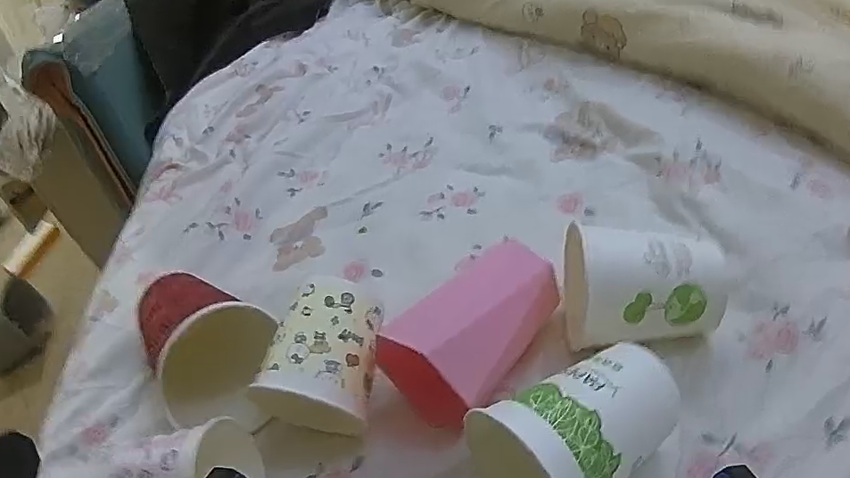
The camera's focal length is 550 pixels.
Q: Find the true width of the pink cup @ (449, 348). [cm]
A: 5.6 cm
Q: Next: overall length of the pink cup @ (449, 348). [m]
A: 0.106 m
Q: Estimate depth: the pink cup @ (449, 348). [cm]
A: 26.0 cm
